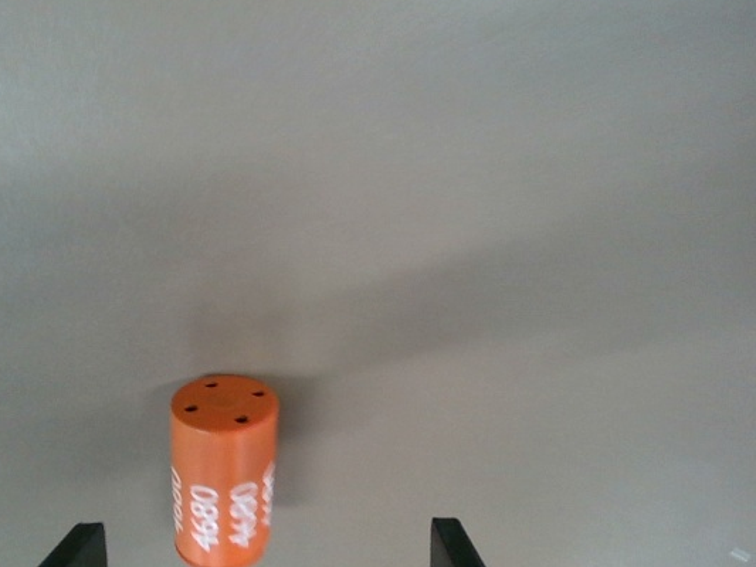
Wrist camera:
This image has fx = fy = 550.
(1) is it lined up with the orange cylinder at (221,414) within 5 centimetres or not
[A] No [B] Yes
Solution: B
(2) Looking down the gripper's axis, how far ahead of the tips is the orange cylinder?
[A] 12.0 centimetres [B] 6.3 centimetres
Solution: B
